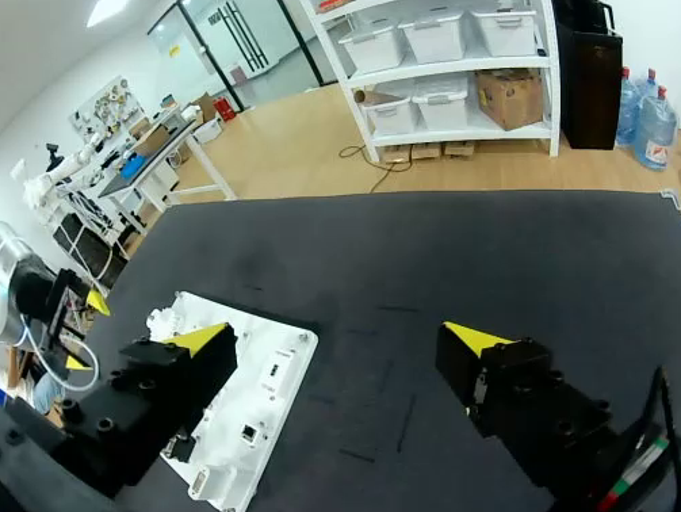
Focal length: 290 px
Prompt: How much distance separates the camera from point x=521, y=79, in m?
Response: approx. 0.942 m

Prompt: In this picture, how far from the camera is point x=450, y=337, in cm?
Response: approx. 9.8 cm

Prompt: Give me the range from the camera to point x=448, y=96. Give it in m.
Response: approx. 1.196 m

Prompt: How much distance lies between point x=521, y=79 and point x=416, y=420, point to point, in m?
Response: approx. 1.427 m

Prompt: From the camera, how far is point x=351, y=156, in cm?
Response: approx. 180.5 cm

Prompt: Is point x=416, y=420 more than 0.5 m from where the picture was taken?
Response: no

